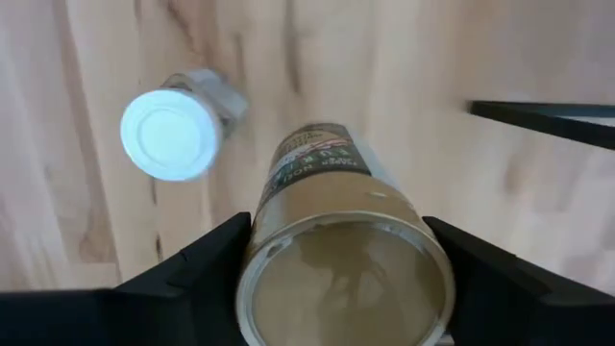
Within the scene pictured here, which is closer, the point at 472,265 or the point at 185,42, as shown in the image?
the point at 472,265

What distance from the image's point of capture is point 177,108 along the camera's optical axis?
14.2 centimetres

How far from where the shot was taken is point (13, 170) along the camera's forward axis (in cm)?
25.4

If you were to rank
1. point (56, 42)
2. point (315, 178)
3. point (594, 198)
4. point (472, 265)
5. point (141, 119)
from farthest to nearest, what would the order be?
point (594, 198), point (56, 42), point (141, 119), point (315, 178), point (472, 265)

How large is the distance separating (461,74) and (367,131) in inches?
3.53

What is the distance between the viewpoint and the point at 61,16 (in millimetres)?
217

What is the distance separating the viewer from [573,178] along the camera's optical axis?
0.994ft

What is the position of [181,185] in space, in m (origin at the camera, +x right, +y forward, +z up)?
(-0.111, 0.270, -0.008)

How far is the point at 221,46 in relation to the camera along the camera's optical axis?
0.765 feet

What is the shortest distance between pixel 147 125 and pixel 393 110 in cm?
19.1

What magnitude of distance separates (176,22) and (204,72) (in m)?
0.041

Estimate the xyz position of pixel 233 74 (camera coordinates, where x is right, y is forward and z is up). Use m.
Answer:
(-0.059, 0.241, 0.078)

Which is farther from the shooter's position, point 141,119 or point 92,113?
point 92,113

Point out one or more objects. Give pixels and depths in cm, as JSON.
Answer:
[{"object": "white-lidded jar", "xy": [171, 135], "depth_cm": 14.6}, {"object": "tan-lidded jar", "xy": [341, 279], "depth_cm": 8.0}]

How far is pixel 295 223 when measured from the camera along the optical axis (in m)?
0.075

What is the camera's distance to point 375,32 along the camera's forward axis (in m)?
0.239

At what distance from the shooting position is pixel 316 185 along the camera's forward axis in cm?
9.1

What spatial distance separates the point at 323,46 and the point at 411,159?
0.407 feet
